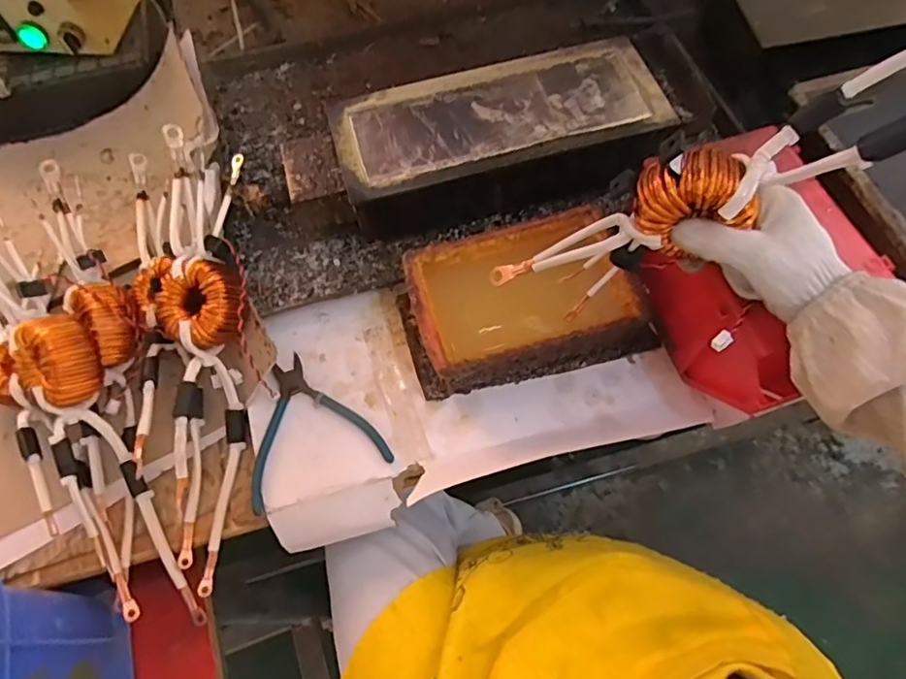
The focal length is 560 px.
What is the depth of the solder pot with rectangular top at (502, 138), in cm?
61.3
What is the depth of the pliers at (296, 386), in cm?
52.6
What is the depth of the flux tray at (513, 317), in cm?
53.9
